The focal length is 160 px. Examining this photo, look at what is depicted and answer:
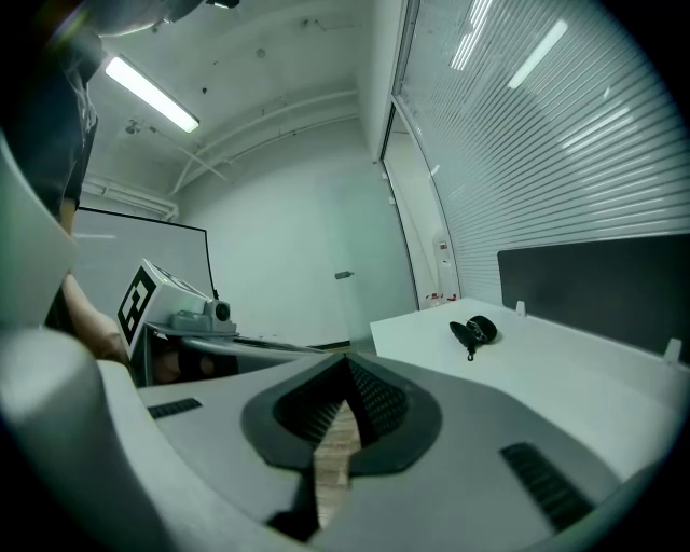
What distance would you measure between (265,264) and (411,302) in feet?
6.07

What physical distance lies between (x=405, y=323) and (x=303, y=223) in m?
1.69

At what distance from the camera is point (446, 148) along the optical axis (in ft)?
2.05

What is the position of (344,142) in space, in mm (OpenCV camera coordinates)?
(9, -1821, 1843)

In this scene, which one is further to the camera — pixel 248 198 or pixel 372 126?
pixel 248 198

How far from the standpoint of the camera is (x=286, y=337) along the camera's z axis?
200.9 cm

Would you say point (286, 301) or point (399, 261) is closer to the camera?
point (399, 261)

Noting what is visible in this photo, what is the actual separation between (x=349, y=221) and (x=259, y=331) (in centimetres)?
189.8

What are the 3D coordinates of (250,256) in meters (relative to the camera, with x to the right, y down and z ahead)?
(-1.276, -0.279, 2.037)

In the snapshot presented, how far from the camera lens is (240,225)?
205.0 cm

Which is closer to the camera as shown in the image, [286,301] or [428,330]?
[428,330]

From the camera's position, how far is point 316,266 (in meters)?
1.91

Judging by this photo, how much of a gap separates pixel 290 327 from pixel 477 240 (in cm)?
206.5

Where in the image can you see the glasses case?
(474, 332)

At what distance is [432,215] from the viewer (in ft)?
6.13

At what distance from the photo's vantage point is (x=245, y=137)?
164.7cm

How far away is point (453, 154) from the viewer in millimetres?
600

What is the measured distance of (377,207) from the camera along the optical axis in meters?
1.76
